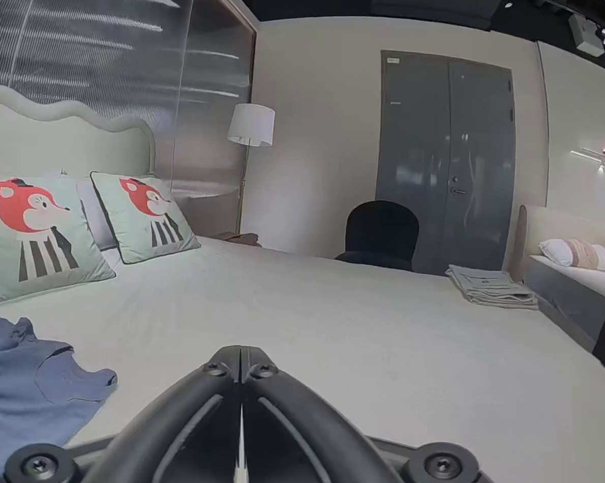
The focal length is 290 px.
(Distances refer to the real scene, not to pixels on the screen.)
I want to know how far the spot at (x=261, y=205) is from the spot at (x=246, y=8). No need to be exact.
2.1 m.

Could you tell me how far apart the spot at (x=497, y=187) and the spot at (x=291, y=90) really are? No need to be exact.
2.3 m.

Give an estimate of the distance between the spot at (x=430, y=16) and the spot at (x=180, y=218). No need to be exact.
3.1 m.

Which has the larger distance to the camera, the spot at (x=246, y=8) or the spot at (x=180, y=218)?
The spot at (x=246, y=8).

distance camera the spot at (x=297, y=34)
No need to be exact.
2.6 m.

